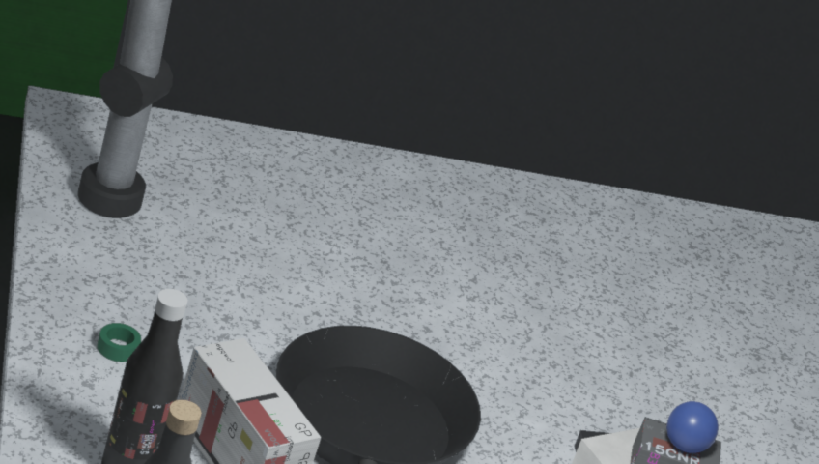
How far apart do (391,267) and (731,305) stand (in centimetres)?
47.6

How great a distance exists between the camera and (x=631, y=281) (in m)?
2.810

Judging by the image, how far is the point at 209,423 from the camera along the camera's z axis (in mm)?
2280

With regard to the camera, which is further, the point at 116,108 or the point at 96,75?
the point at 96,75

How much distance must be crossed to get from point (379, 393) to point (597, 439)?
0.261 metres

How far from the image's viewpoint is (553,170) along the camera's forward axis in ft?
14.770

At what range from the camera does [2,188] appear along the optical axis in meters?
3.914

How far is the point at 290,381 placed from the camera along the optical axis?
241.7 centimetres

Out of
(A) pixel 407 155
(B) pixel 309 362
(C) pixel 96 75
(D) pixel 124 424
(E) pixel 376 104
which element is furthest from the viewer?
(E) pixel 376 104

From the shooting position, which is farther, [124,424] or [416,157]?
[416,157]

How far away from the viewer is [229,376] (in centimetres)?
226.1

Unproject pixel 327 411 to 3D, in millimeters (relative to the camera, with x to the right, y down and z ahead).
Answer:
(-93, 204, 2412)

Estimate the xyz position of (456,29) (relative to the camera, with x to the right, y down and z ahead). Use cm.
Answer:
(10.8, -46.8, 490.4)

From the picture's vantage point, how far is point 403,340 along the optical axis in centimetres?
249.6

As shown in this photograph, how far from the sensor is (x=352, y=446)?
237.3cm

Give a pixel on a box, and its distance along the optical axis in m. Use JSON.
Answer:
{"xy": [244, 409], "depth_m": 2.223}

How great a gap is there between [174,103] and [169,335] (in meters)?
2.222

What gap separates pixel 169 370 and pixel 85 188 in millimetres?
513
